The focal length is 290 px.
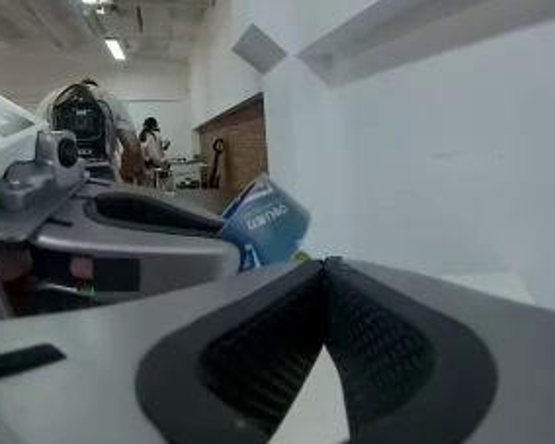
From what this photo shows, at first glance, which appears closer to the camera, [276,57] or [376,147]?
[376,147]

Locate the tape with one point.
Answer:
(262, 223)

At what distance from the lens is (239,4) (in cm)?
113.1

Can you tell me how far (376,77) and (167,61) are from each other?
532.1 centimetres

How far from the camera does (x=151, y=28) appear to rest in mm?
4012

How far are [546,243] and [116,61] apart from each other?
622.1 centimetres

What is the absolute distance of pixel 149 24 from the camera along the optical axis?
12.642 feet

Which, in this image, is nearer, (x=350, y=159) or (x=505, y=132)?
(x=505, y=132)

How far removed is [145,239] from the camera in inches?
5.69

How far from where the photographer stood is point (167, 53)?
4671 millimetres

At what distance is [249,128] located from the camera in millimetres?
2600

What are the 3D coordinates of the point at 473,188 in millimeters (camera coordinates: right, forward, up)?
(481, 643, 55)

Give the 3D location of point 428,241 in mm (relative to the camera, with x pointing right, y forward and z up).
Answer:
(441, 835, -78)

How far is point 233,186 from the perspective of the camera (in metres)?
3.460

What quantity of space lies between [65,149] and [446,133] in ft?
2.583

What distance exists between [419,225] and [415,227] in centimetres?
1.8

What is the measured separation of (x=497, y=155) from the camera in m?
0.556

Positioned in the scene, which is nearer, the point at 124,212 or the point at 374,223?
the point at 124,212
